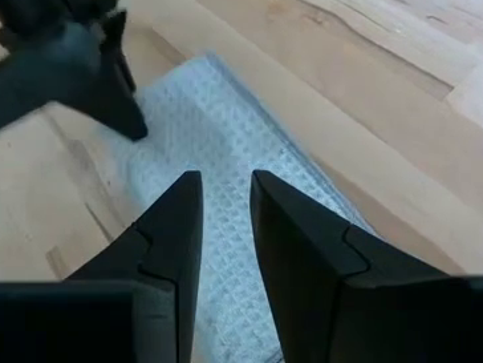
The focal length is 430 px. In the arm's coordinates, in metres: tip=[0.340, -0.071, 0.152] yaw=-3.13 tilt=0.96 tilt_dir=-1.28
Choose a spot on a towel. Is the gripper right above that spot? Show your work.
Towel: pixel (222, 150)
Where the gripper would land: (318, 298)
Error right in the picture ≈ -0.051 m
Error up in the picture ≈ 0.098 m
Picture right, in the arm's axes = (cos(yaw), sin(yaw)) = (cos(-3.13), sin(-3.13)) = (-1.000, -0.012)
Picture up, in the arm's axes = (-sin(yaw), cos(yaw)) = (0.012, -1.000)
Move = error right × picture right + error up × picture up = -0.051 × (-1.000, -0.012) + 0.098 × (0.012, -1.000) = (0.052, -0.097) m
Goal = tip + move = (0.340, -0.071) + (0.052, -0.097) = (0.392, -0.168) m
Length of the move = √(0.052² + (-0.097)²) = 0.110 m
Lined up (within 0.02 m)? 0.110 ≥ 0.02, so no
